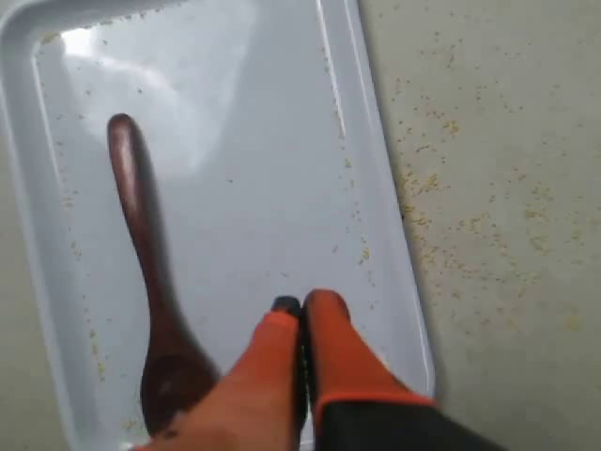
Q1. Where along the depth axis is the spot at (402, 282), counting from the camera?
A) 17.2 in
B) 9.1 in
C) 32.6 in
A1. B) 9.1 in

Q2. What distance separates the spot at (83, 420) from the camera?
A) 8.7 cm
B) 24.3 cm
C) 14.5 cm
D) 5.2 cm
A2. B) 24.3 cm

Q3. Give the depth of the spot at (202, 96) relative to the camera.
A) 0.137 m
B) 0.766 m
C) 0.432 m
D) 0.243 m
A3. D) 0.243 m

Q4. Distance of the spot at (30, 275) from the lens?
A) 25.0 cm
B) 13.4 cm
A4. A) 25.0 cm

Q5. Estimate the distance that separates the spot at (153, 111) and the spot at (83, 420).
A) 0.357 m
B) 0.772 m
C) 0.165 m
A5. C) 0.165 m

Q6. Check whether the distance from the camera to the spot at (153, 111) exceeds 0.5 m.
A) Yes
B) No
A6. B) No

